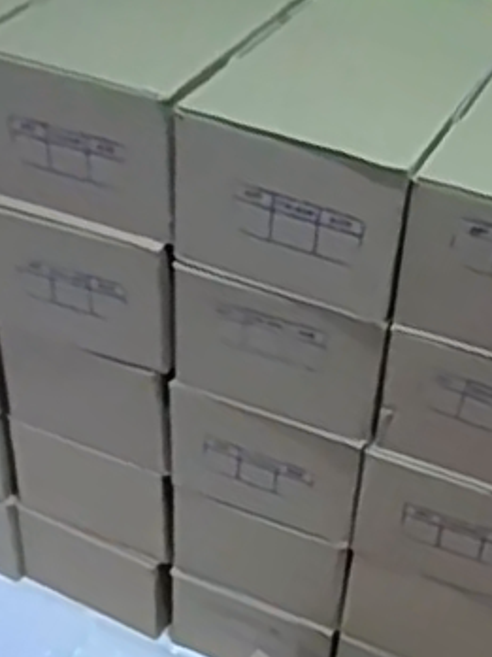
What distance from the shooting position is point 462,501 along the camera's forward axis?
2.217 feet

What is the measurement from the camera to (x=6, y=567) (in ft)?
3.145

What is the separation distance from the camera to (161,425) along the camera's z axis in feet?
2.471

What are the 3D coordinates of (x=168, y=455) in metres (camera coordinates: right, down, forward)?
(-0.055, 0.092, 0.771)

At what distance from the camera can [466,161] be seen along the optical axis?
0.578 metres

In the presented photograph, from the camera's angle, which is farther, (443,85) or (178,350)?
(178,350)

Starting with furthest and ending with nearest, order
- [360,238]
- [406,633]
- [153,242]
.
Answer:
1. [406,633]
2. [153,242]
3. [360,238]

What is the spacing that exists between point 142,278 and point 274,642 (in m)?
0.329

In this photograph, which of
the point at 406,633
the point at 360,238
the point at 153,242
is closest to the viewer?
the point at 360,238

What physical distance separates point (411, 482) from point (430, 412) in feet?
0.198

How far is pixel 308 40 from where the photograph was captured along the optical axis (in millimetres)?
687

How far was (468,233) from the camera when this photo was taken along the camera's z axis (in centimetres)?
56.9

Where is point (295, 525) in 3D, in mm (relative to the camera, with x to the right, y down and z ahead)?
(35, 140, 752)

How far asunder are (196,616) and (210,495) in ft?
0.512

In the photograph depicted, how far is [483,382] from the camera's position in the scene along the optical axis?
2.021 ft

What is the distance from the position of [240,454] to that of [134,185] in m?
0.199

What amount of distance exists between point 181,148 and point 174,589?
40.3 centimetres

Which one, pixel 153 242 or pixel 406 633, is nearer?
pixel 153 242

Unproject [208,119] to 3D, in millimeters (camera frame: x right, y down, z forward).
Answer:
(-20, -114, 603)

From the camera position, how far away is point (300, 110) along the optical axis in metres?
0.608

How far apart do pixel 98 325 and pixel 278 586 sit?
0.251 m

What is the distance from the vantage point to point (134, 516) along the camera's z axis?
2.720 ft
